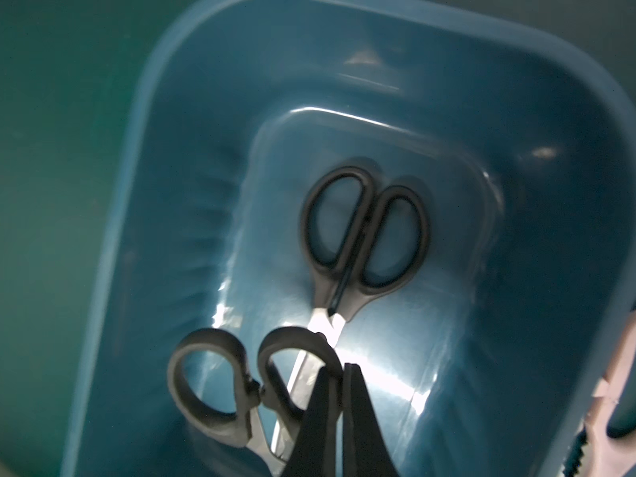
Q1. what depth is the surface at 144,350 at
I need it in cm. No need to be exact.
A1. Approximately 13 centimeters.

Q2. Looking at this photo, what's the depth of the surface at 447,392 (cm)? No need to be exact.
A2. Close to 14 centimeters.

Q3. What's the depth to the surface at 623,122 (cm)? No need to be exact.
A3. Its depth is about 7 centimeters.

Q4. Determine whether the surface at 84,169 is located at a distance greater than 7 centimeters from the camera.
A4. Yes

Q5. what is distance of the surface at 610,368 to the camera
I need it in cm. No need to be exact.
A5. Roughly 13 centimeters from the viewpoint.

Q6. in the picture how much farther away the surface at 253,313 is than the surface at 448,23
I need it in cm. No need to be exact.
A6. Roughly 9 centimeters.

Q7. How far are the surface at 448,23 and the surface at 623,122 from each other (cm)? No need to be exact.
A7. 6 centimeters or so.

